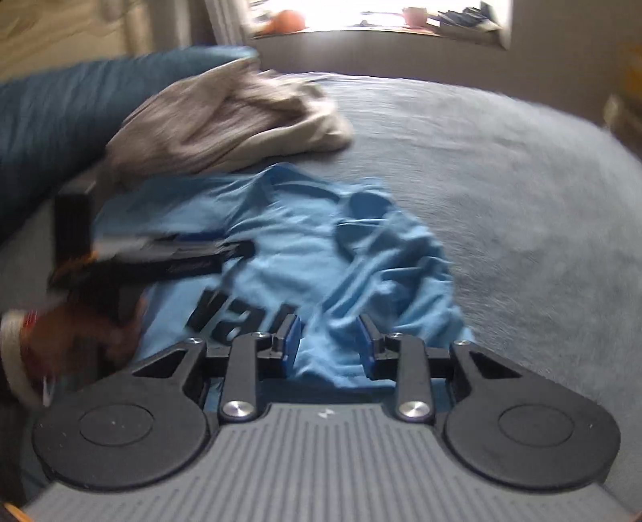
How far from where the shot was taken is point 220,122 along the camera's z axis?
36.3 cm

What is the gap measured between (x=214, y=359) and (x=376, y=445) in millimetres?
57

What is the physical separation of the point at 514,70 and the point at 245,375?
5.461 feet

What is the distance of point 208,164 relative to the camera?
13.18 inches

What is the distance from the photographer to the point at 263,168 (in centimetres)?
34.0

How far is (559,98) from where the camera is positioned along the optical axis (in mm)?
1029

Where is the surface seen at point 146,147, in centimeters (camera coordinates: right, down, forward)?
(-22.6, -13.1, 31.0)

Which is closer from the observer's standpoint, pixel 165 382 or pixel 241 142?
pixel 165 382

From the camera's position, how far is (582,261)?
0.229 metres

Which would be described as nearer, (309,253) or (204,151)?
(309,253)

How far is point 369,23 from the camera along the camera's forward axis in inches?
47.67

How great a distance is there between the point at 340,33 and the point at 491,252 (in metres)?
1.512

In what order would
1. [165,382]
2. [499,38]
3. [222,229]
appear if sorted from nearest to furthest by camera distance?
[165,382] → [222,229] → [499,38]

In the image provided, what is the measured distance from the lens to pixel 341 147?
364 mm

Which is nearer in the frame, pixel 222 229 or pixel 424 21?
pixel 222 229

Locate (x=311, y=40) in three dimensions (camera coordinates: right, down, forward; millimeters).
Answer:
(-81, -1126, 1309)

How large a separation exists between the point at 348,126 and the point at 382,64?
123.0cm

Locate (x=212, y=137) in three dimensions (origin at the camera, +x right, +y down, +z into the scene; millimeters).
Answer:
(-148, -149, 348)

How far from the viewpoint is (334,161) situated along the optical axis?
343 mm

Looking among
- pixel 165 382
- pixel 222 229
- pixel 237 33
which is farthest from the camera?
pixel 237 33

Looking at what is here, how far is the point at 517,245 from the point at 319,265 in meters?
0.191

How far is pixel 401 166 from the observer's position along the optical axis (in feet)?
1.095

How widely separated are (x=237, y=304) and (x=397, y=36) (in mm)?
1537
